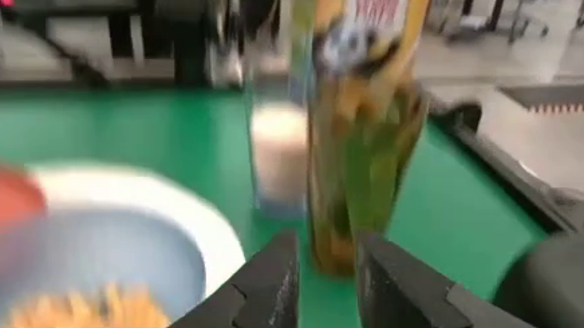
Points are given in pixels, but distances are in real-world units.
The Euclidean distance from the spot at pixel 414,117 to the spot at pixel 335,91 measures 58mm.
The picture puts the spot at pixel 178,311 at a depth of 291mm.
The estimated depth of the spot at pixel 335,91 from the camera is 314mm.
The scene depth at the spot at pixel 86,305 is 292mm.
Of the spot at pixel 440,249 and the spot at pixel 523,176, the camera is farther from the spot at pixel 523,176.
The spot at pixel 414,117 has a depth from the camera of 305mm.
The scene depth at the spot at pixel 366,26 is 544mm.
